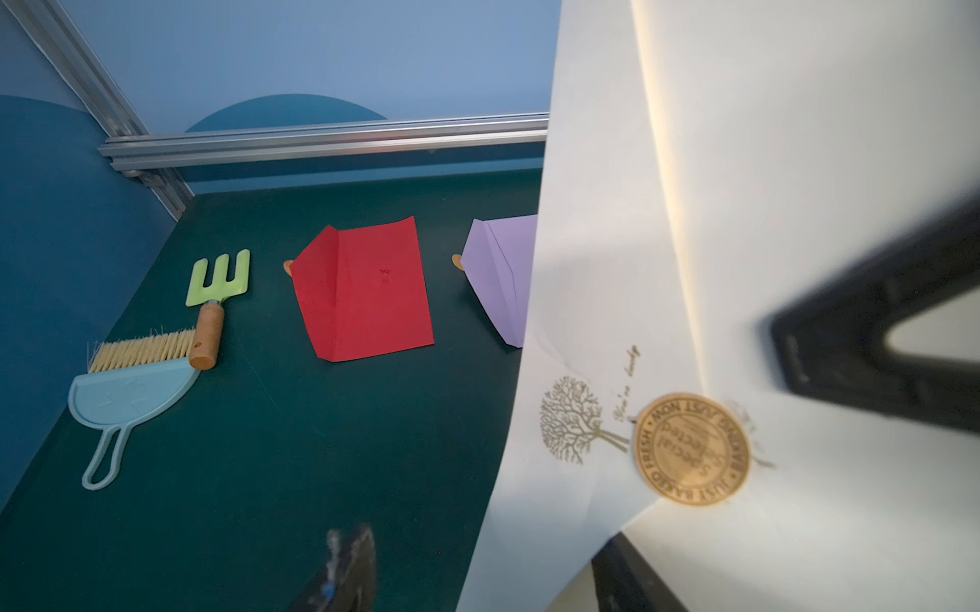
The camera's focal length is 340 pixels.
[INFO] measured fingertip distance to the purple envelope: 15.5 inches
